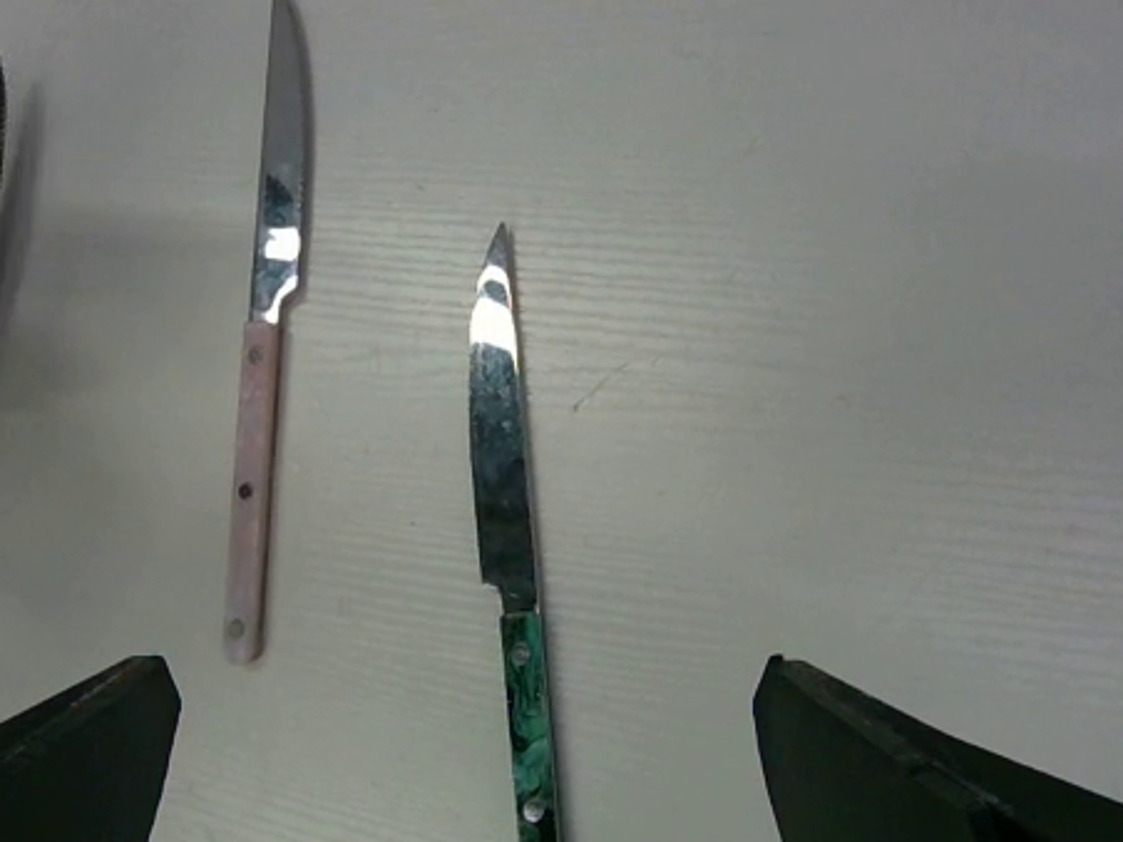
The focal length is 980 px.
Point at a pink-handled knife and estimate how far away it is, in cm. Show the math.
Position in the image: (281, 197)
Edges: (241, 662), (297, 24)
Size in the image = sqrt((297 - 241)^2 + (662 - 24)^2) = 640 px
Physical size ≈ 21.9 cm
Depth = focal length * physical size / size in the image = 980 * 21.9 / 640 = 33.5 cm
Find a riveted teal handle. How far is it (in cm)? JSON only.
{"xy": [520, 627], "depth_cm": 29.0}
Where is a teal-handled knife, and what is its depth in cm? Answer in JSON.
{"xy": [508, 557], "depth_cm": 29.5}
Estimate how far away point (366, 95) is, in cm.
32.4
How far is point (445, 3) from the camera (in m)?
0.315
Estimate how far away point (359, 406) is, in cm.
31.9
